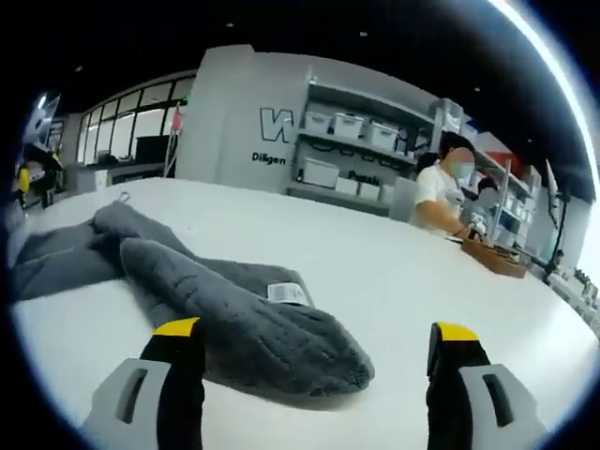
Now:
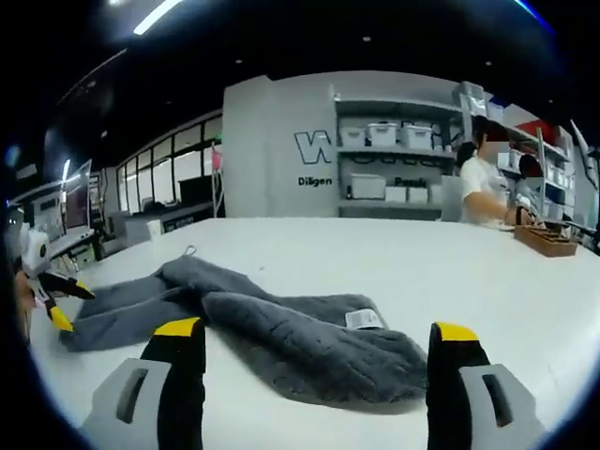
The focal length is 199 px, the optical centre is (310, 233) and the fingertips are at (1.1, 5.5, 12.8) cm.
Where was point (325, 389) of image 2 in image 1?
[230, 367]
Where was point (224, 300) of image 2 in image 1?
[137, 246]
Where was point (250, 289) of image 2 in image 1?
[169, 240]
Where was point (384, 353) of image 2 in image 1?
[306, 334]
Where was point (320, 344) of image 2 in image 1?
[227, 309]
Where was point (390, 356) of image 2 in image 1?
[312, 338]
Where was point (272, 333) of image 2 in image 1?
[176, 288]
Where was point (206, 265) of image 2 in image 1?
[133, 213]
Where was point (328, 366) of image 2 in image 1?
[234, 337]
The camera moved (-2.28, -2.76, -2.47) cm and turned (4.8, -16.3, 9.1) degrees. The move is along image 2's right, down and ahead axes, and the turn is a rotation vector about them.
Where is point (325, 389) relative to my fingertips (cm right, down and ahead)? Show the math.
In image 1: (230, 367)
Lens distortion: too large to triangulate
Depth: about 13.9 cm
Right of the camera: about 1.4 cm
Down from the camera: about 14.1 cm
From the fingertips = (right, down, depth) - fingertips = (1.4, 14.1, 13.9) - (1.1, 5.5, 12.8) = (0.3, 8.6, 1.1) cm
Between the fingers? no
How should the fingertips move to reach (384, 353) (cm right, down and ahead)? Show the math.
In image 1: (306, 334)
Lens distortion: too large to triangulate
Depth: about 16.0 cm
Right of the camera: about 7.3 cm
Down from the camera: about 11.8 cm
From the fingertips = (right, down, depth) - fingertips = (7.3, 11.8, 16.0) - (1.1, 5.5, 12.8) = (6.2, 6.3, 3.2) cm
Between the fingers? no
